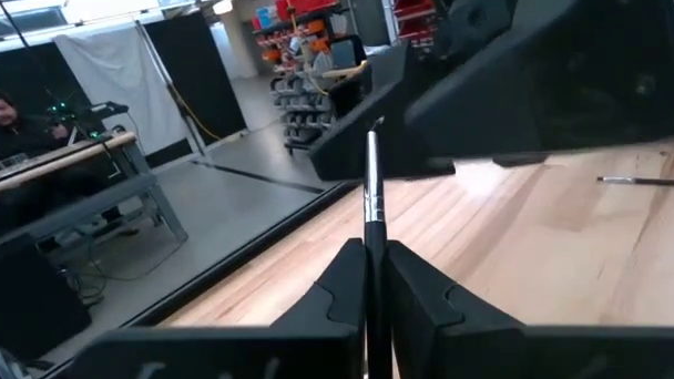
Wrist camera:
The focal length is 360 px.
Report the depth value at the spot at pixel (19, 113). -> about 8.7 feet
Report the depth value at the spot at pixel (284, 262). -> about 1.6 feet
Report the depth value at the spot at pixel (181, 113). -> about 14.8 feet
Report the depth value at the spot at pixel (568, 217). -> about 1.3 feet
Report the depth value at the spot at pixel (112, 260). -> about 8.8 feet
